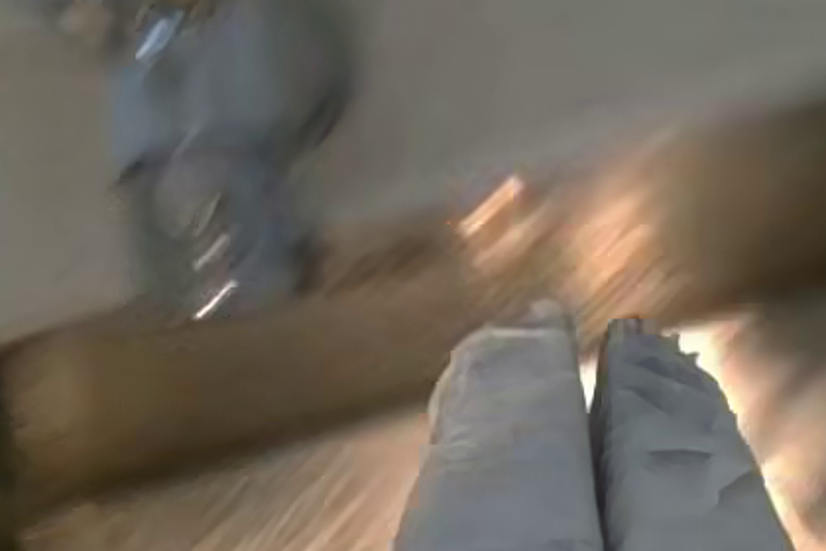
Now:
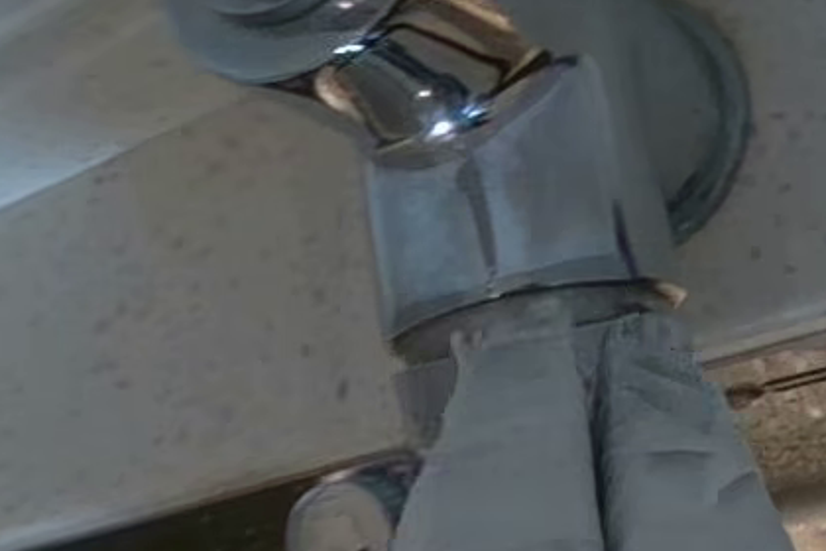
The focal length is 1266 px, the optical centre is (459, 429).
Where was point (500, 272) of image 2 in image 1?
[190, 138]
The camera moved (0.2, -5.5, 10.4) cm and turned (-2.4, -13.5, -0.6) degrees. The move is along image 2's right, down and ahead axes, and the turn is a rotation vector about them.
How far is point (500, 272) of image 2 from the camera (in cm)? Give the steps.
Match in image 1: (190, 138)
Lens distortion: small
Corrected for the turn = (190, 138) rotated by (2.4, 13.5, 0.6) degrees = (494, 87)
Parallax in y = 87 − 272 = -185 px
Pixels from centre = 87 − 429 = -342 px
Depth = (focal length × move down − pixels from centre × move ahead) / parallax = (1266 × (-5.5) − (-342) × 10.4) / (-185) = (-6963 − (-3556.8)) / (-185) = -3406.2 / (-185) = 18.4 cm
